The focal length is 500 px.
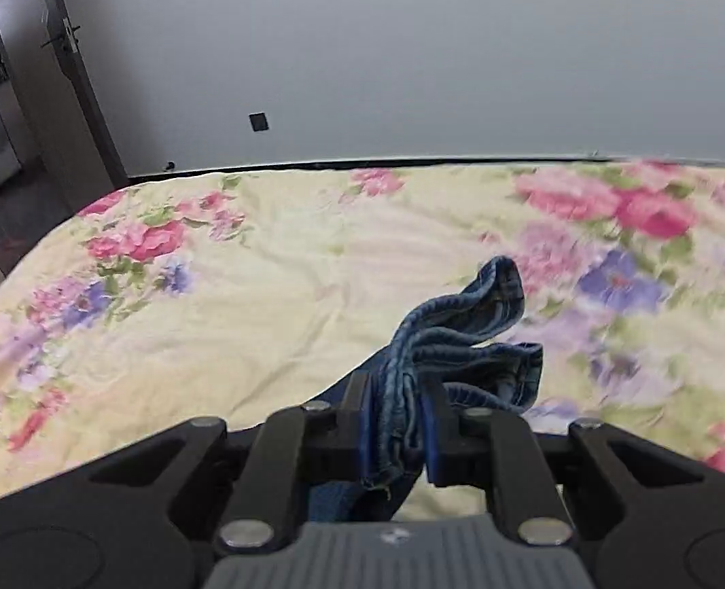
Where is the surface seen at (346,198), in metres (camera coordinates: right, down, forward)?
(-0.029, -0.175, 0.916)

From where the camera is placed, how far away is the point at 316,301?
2.369 feet

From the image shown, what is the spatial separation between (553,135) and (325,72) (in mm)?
880

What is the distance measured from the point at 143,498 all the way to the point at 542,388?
1.691 feet

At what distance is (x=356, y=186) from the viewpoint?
94.4 cm

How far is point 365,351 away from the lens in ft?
2.056

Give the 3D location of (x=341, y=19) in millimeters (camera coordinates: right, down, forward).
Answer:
(-88, -978, 1634)

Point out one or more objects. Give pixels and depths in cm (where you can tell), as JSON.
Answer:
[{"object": "pants", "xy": [458, 339]}, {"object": "dark door", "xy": [57, 81], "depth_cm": 191.0}, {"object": "bedspread", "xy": [268, 298], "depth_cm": 75.1}]

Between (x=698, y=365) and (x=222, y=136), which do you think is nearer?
(x=698, y=365)

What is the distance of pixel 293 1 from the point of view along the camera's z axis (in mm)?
1638

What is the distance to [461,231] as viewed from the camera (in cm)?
76.5

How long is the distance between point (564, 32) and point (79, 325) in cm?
161.0

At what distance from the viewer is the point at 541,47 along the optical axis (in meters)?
1.487

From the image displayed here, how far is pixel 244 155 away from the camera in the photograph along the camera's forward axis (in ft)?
7.130

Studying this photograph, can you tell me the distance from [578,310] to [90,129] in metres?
2.234

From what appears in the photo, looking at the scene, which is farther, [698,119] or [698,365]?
[698,119]

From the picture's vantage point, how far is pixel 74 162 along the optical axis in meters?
2.257

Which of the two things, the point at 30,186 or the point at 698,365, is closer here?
the point at 698,365
